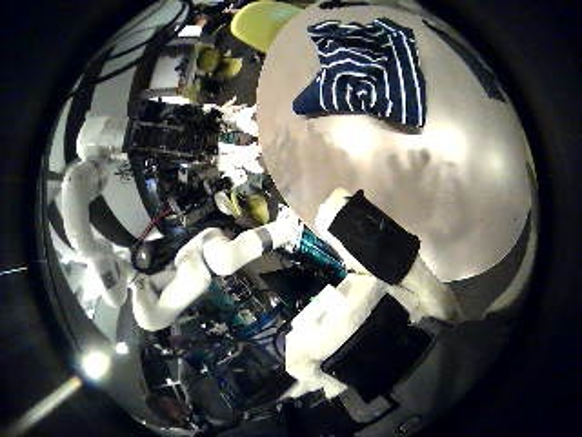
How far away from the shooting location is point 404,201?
0.682ft

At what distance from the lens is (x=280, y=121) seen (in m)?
0.373

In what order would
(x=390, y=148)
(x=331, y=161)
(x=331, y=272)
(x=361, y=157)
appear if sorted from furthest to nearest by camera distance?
(x=331, y=272) → (x=331, y=161) → (x=361, y=157) → (x=390, y=148)

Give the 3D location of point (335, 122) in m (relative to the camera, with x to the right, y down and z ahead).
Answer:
(0.112, -0.209, 0.264)

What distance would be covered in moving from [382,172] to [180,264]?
0.567m

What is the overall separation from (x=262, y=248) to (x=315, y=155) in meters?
0.311

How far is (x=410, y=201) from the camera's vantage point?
0.200 metres

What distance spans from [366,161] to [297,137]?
7.88 inches

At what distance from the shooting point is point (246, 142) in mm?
810

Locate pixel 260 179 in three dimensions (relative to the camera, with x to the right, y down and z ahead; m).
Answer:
(-0.285, -0.403, 1.507)

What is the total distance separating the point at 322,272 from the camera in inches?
17.41

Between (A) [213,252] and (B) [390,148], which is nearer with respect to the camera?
(B) [390,148]

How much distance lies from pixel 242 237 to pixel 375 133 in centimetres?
43.0

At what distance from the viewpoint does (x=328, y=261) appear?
0.454 meters

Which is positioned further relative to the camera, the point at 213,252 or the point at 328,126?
the point at 213,252

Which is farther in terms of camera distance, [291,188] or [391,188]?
[291,188]

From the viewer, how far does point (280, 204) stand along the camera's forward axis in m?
0.551

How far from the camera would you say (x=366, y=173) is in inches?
9.89

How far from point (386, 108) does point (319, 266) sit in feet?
1.638

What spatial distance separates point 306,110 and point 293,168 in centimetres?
16.3

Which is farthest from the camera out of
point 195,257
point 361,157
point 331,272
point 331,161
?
point 331,272

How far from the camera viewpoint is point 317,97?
0.228m

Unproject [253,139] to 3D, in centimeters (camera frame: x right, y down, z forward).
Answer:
(-20.7, -48.2, 79.3)
